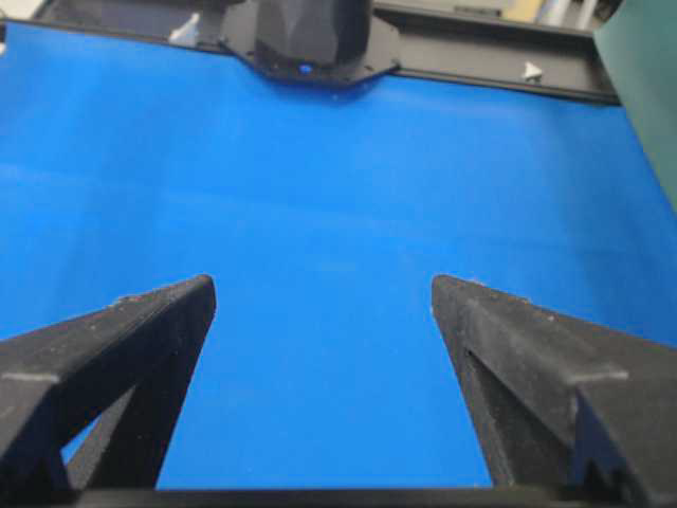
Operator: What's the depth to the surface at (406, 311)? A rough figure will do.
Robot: 51 cm.
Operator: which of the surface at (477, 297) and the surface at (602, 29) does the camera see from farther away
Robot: The surface at (602, 29).
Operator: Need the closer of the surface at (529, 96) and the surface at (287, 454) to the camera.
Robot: The surface at (287, 454).
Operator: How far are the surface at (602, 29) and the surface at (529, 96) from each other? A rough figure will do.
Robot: 19 cm.
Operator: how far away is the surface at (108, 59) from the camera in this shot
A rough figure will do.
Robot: 70 cm.
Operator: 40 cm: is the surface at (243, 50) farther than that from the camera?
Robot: Yes.
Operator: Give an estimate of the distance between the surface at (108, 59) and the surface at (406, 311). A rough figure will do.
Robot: 42 cm.
